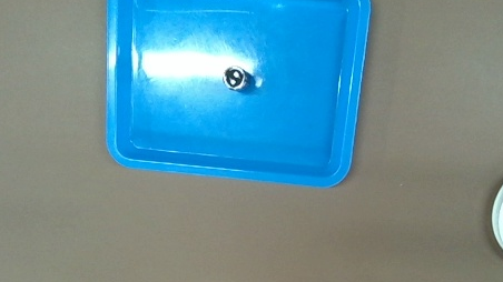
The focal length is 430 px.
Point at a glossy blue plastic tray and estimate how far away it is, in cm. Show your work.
Pixel: (185, 22)
Endpoints: (108, 59), (360, 84)
Size in pixels = sqrt((360 - 108)**2 + (84 - 59)**2) = 253 px
True size ~ 33.4 cm
Distance from the camera = focal length * true size / size in pixels = 430 * 33.4 / 253 = 56.8 cm
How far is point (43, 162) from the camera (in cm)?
62.5
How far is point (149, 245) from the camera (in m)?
0.647
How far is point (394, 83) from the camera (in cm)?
57.7
